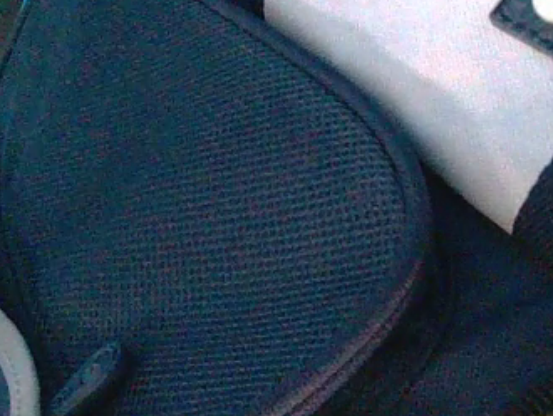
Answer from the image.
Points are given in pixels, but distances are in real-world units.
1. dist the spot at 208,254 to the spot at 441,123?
~58 mm
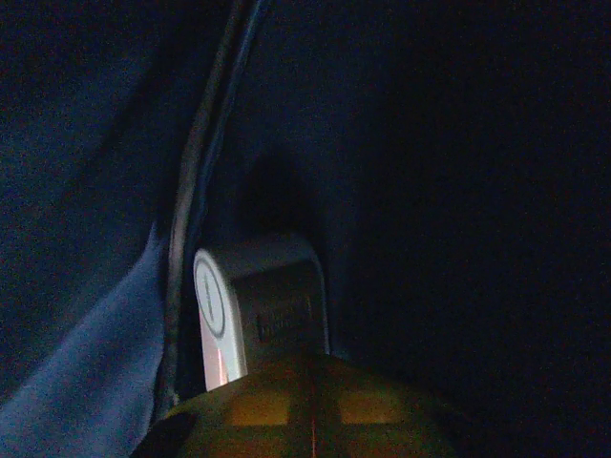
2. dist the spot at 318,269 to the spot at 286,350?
~25 mm
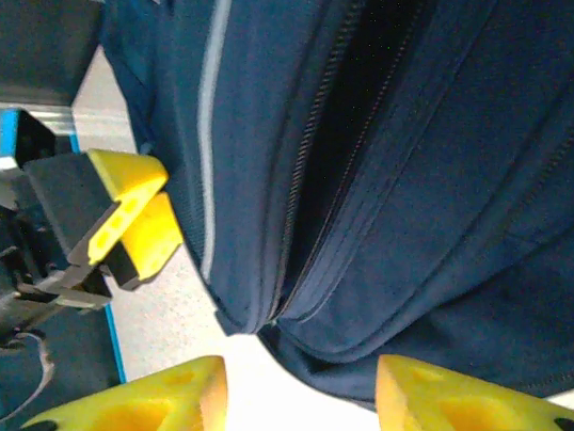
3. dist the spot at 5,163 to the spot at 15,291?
~91 mm
